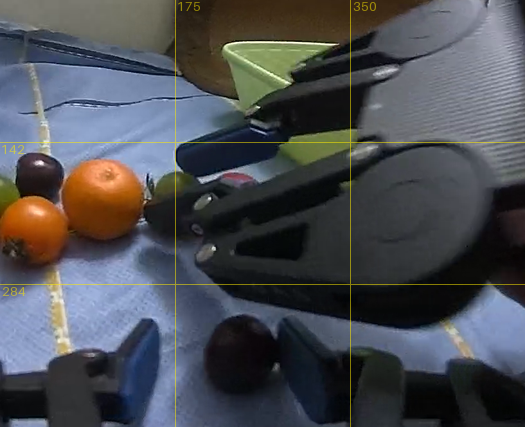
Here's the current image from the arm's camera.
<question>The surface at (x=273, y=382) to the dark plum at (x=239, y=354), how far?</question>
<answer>1.0in</answer>
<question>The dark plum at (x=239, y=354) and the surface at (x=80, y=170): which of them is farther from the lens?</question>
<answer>The surface at (x=80, y=170)</answer>
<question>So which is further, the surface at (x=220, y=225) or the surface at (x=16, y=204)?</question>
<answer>The surface at (x=16, y=204)</answer>
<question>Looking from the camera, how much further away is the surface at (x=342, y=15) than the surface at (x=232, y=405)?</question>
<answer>15.4in</answer>
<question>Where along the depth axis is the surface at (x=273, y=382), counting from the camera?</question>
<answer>6.4in</answer>
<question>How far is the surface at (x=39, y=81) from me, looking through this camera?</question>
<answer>14.1in</answer>
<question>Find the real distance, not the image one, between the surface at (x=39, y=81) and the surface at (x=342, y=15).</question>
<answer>14.3in</answer>
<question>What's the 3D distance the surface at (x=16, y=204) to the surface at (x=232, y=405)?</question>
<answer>4.7in</answer>
